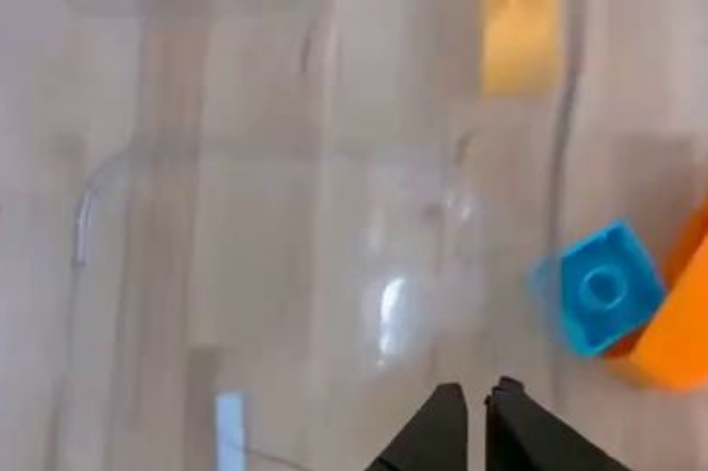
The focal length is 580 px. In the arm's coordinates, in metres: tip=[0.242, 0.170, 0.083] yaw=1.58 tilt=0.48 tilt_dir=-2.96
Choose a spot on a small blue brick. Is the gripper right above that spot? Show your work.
Small blue brick: pixel (598, 288)
Going straight down, the gripper lands at: (484, 400)
Gap right in the picture ≈ 0.036 m
Gap up in the picture ≈ 0.036 m
Picture right, in the arm's axes = (cos(yaw), sin(yaw)) = (cos(1.58), sin(1.58)) = (-0.009, 1.000)
Picture up, in the arm's axes = (-sin(yaw), cos(yaw)) = (-1.000, -0.009)
Move = gap right × picture right + gap up × picture up = 0.036 × (-0.009, 1.000) + 0.036 × (-1.000, -0.009) = (-0.036, 0.036) m
New position = tip + move = (0.242, 0.170) + (-0.036, 0.036) = (0.206, 0.206) m
Length of the move = √((-0.036)² + 0.036²) = 0.051 m
Lined up (within 0.02 m)? 0.051 ≥ 0.02, so no
